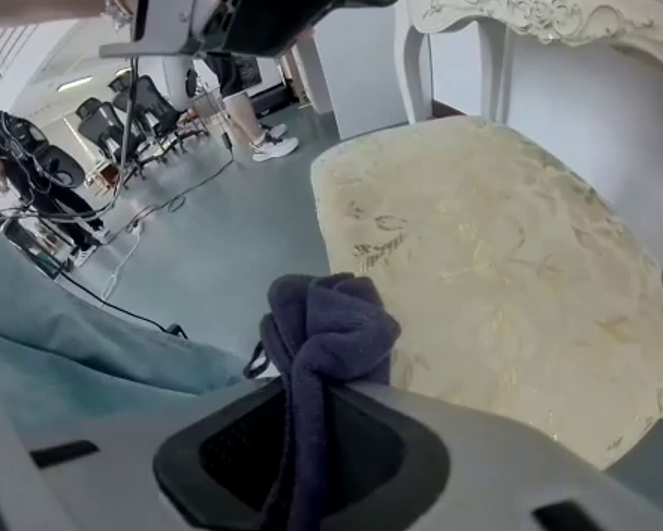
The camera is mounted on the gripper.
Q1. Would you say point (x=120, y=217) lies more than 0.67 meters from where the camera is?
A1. Yes

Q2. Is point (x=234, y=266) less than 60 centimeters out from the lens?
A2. No

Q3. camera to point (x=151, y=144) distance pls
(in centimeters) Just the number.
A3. 204.6

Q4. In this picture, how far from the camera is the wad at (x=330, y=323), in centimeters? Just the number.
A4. 10.6

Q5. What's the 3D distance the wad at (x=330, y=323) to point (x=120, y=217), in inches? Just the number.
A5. 93.5

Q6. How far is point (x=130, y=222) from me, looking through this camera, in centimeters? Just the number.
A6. 134.2

